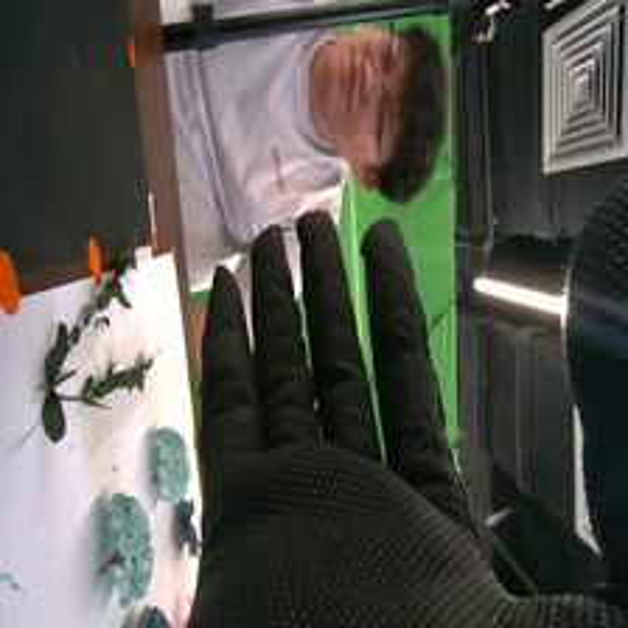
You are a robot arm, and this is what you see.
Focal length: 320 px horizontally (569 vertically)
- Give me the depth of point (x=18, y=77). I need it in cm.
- 16.9 cm.
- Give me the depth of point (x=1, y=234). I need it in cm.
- 15.0 cm.
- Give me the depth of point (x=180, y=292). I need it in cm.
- 40.6 cm.
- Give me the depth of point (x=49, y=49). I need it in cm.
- 19.6 cm.
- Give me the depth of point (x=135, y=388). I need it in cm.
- 26.7 cm.
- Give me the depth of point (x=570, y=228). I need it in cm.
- 179.3 cm.
